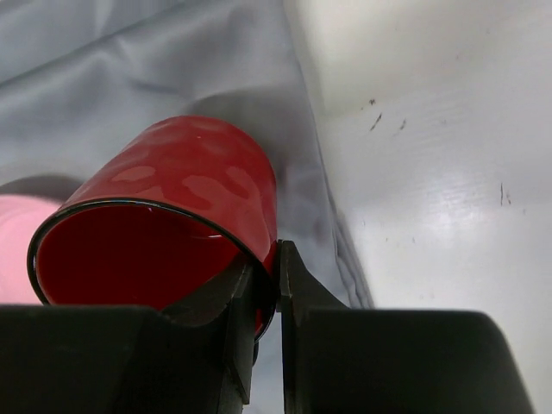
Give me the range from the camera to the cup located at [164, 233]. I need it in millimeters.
180 mm.
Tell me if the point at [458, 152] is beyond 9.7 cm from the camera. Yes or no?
Yes.
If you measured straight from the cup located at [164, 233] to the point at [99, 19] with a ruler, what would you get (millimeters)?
121 mm.
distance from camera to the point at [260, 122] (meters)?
0.194 m.
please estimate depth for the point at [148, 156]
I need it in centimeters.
12.7 cm.
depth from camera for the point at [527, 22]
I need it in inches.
6.2 in.
